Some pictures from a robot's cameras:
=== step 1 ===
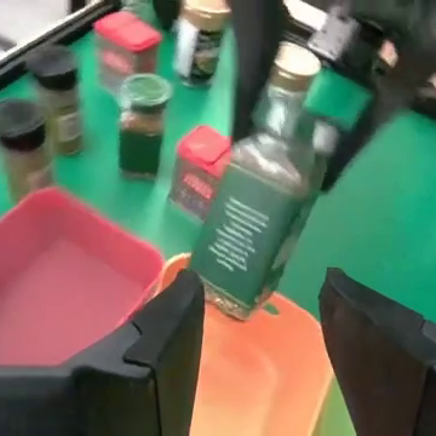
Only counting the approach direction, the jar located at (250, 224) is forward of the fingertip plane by 7.3 centimetres.
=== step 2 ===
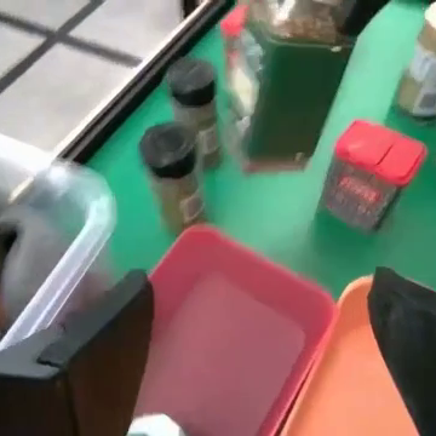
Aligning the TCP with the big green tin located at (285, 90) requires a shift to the right.
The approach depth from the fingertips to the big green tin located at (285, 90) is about 9.8 centimetres.
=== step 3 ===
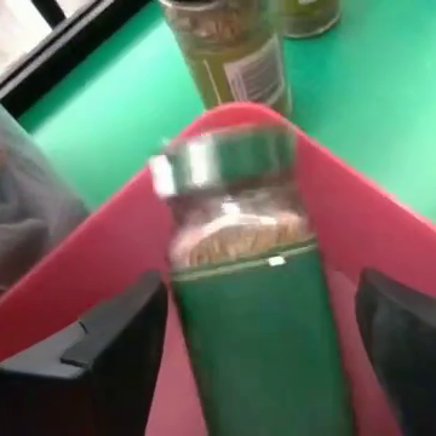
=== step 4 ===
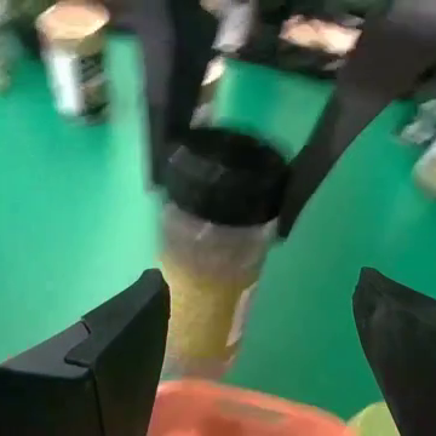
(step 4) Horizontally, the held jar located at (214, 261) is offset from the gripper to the left.
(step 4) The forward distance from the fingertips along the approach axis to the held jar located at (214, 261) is 2.6 centimetres.
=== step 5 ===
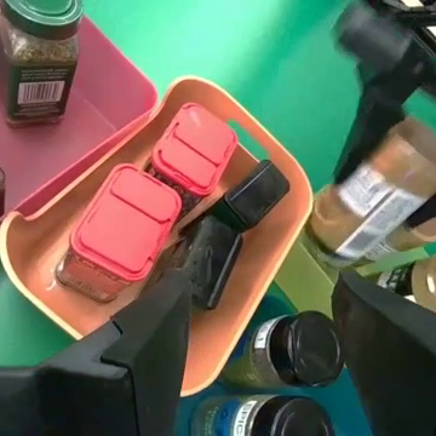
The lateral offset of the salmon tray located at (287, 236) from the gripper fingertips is 3.7 centimetres right.
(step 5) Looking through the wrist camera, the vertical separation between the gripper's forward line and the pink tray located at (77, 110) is 3.1 centimetres up.
